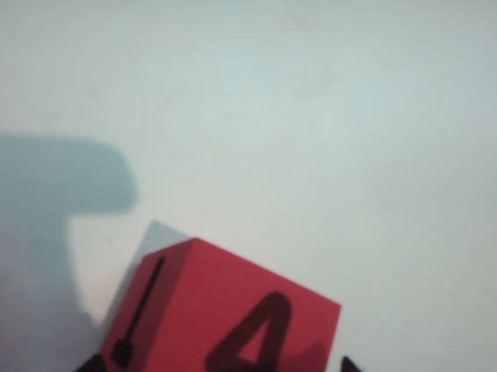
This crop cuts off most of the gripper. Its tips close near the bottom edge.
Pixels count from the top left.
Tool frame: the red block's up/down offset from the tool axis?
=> Up 0.9cm.
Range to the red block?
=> 9.2cm.
